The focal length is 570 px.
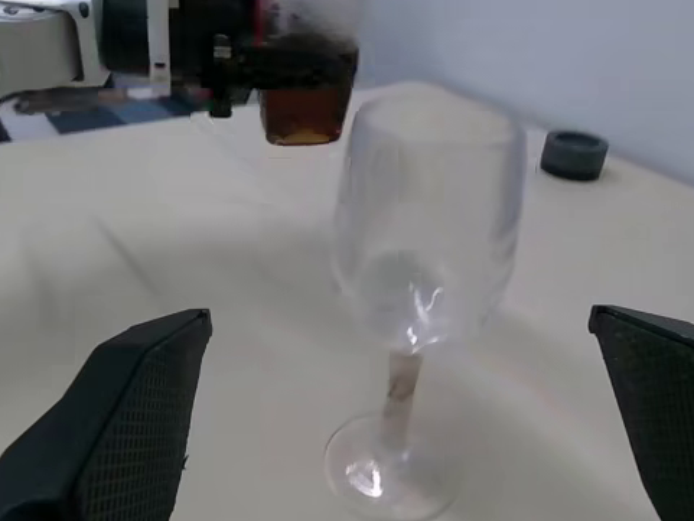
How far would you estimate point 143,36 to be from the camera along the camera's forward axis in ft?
0.96

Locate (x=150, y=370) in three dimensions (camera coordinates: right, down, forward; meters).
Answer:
(-0.026, 0.014, 0.074)

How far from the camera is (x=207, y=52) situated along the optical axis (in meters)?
0.30

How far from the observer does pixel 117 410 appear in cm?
6.5

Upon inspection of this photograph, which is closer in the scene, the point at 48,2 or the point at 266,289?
the point at 48,2

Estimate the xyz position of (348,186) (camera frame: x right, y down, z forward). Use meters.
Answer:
(0.000, -0.023, 0.185)

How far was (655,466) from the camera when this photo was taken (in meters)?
0.08

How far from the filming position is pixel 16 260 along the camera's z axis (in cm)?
40.5

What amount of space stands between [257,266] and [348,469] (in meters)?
0.19

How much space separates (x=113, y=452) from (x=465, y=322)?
14.8 centimetres

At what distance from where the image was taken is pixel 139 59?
0.30 meters

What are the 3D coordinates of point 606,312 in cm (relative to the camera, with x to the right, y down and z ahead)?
(4.6, 0.9, 10.1)

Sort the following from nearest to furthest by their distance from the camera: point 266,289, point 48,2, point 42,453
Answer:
point 42,453
point 48,2
point 266,289

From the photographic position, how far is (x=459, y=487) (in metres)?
0.27

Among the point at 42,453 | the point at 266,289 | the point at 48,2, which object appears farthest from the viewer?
the point at 266,289

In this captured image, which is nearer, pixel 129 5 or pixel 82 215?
pixel 129 5

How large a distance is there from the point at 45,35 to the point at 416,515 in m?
0.29

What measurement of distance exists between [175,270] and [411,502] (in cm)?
23.9

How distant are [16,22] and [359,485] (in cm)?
27.3

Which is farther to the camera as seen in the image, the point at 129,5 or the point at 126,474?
the point at 129,5

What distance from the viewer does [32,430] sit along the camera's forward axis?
6.3 centimetres

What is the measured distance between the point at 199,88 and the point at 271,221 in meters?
0.17

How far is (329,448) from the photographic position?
0.28 meters
